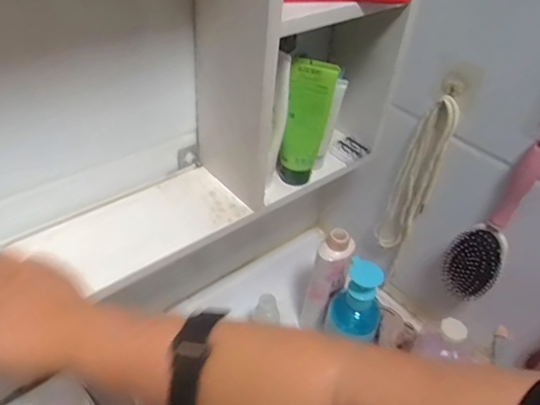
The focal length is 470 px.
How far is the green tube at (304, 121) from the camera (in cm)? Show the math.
Edge pixels: (317, 60), (290, 184)
Real size ≈ 14.1 cm
Size in the image = √((317 − 290)² + (184 − 60)²) = 127 px
Distance = focal length × real size ÷ size in the image = 470 × 14.1 ÷ 127 = 52.2 cm
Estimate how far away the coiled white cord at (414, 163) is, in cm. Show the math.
Edge pixels: (447, 94), (390, 247)
Real size ≈ 22.9 cm
Size in the image = √((447 − 390)² + (247 − 94)²) = 163 px
Distance = focal length × real size ÷ size in the image = 470 × 22.9 ÷ 163 = 66.0 cm
